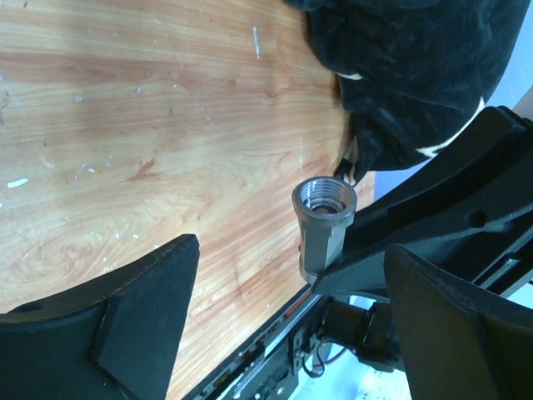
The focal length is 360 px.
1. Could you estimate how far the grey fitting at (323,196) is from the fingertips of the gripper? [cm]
2.6 centimetres
